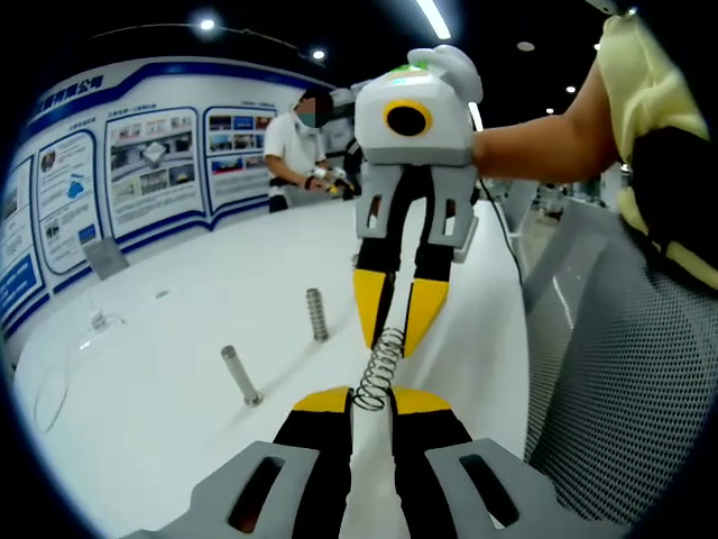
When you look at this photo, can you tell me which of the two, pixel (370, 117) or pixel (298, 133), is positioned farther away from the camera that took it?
pixel (298, 133)
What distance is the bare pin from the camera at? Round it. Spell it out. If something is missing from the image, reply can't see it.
fifteen centimetres
